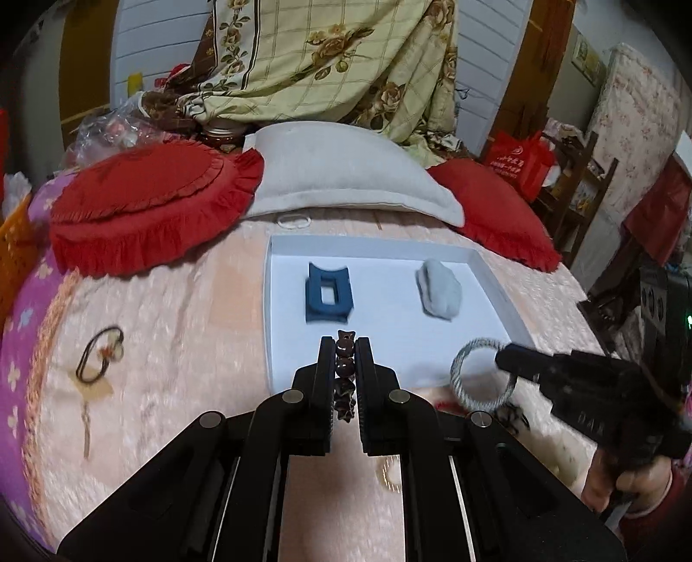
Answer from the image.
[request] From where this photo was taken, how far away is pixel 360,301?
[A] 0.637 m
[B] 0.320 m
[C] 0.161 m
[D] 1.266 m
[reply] B
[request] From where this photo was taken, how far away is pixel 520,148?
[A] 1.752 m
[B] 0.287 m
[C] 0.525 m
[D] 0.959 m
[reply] D
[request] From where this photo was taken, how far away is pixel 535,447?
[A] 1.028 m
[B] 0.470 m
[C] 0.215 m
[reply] C
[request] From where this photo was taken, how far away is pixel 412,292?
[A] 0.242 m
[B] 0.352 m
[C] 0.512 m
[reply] B
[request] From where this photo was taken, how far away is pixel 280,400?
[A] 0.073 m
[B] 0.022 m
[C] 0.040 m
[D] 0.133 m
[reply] A
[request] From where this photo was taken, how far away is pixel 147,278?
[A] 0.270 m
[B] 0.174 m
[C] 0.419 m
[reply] A
